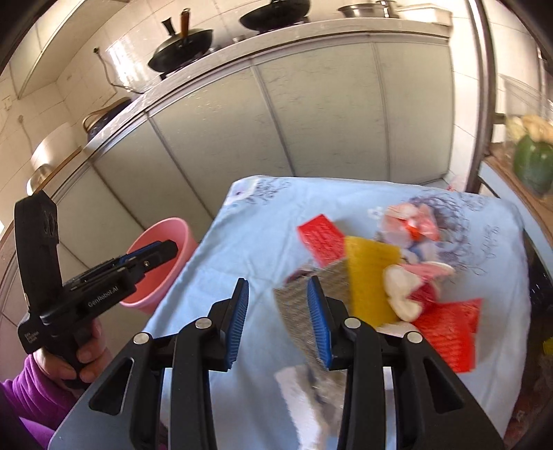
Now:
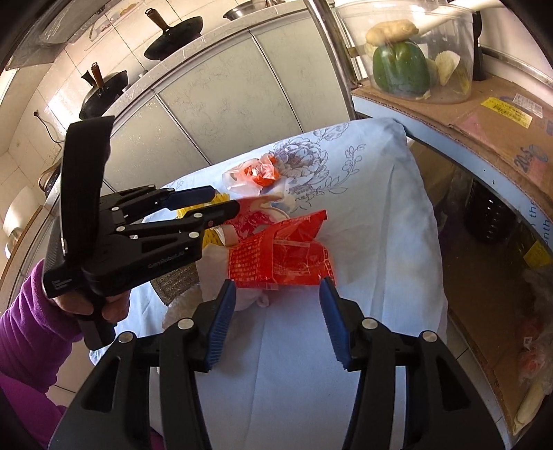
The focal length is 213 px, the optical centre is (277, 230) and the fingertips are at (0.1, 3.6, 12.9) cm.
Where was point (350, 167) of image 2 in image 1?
[487, 249]
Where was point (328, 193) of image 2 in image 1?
[471, 271]
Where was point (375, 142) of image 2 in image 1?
[507, 229]
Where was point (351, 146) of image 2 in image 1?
[488, 225]
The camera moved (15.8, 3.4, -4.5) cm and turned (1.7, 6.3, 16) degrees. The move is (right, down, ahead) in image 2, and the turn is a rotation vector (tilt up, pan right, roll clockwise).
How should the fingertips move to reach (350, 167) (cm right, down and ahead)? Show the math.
Same point in image 1: (487, 249)
Lens distortion: too large to triangulate
Depth ≈ 24.3 cm
Right of the camera ≈ 9.0 cm
Down from the camera ≈ -7.6 cm
From the fingertips = (right, down, depth) - fingertips = (9.0, -7.6, 24.3) - (0.1, 3.6, 12.9) = (8.9, -11.2, 11.4) cm
Between the fingers? no
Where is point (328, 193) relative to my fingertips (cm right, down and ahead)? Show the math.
Same point in image 1: (471, 271)
Lens distortion: too large to triangulate
Depth ≈ 24.0 cm
Right of the camera ≈ 6.0 cm
Down from the camera ≈ -4.3 cm
From the fingertips = (right, down, depth) - fingertips = (6.0, -4.3, 24.0) - (0.1, 3.6, 12.9) = (5.9, -7.9, 11.1) cm
Between the fingers? no
